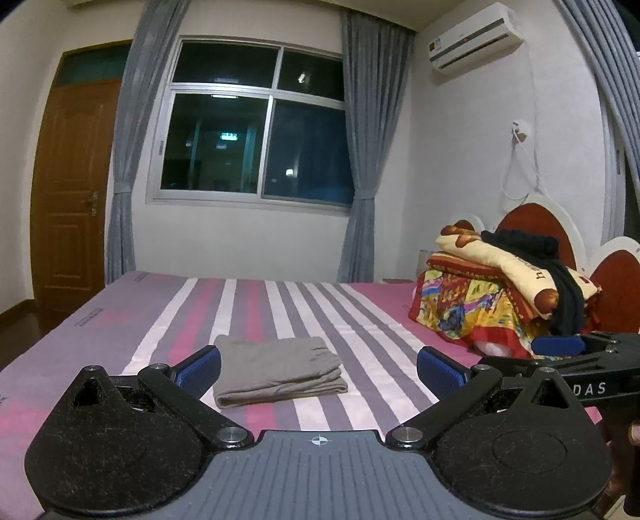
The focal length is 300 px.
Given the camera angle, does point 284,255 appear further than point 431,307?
Yes

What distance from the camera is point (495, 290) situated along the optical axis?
0.910 m

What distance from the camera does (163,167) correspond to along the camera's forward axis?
2.020 meters

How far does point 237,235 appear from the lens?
2264 mm

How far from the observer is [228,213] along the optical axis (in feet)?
7.268

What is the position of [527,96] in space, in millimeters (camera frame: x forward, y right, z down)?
(1157, 1173, -1020)

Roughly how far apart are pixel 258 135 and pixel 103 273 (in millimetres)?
1699

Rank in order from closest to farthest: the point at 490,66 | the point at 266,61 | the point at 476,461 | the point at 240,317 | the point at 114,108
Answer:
the point at 476,461 → the point at 240,317 → the point at 490,66 → the point at 114,108 → the point at 266,61

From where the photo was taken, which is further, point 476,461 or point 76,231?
point 76,231

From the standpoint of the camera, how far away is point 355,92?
7.172 feet

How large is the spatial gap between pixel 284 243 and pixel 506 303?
71.64 inches

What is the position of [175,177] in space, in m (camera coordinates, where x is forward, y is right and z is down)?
(2.069, -1.154, -0.779)

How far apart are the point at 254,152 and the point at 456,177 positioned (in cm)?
156.4

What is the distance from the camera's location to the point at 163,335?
81.0 centimetres

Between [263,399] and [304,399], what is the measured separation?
92 mm

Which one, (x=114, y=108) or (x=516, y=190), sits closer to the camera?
(x=516, y=190)

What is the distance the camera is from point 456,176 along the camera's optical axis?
1883 millimetres

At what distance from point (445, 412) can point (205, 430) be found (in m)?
0.061

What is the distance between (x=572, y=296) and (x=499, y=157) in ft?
3.785

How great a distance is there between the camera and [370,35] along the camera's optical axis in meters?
2.074

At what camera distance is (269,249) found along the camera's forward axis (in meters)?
2.355

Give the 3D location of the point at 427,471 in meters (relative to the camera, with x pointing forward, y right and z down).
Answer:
(0.048, 0.021, 0.039)

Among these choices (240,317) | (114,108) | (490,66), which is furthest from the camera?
(114,108)
